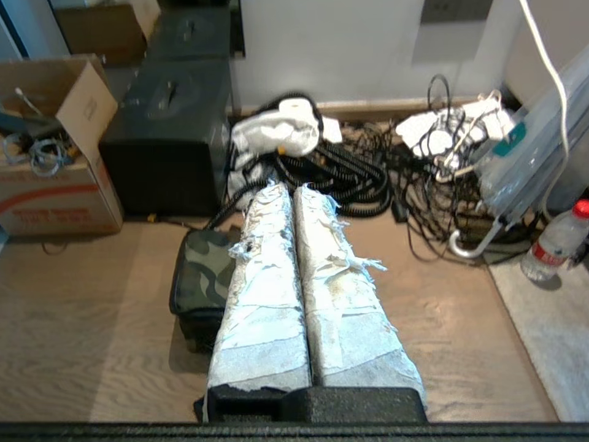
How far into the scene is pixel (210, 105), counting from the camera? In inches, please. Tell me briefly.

It's 37.0 inches away.

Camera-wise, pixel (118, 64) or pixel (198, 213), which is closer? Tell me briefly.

Pixel (198, 213) is nearer.

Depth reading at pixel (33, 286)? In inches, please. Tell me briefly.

Pixel (33, 286) sits about 34.7 inches away.

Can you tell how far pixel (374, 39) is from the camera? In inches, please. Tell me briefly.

Looks like 44.1 inches.

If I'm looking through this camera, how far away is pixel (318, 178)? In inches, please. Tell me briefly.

Maybe 42.4 inches.

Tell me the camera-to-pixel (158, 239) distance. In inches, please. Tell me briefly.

38.6 inches or so.

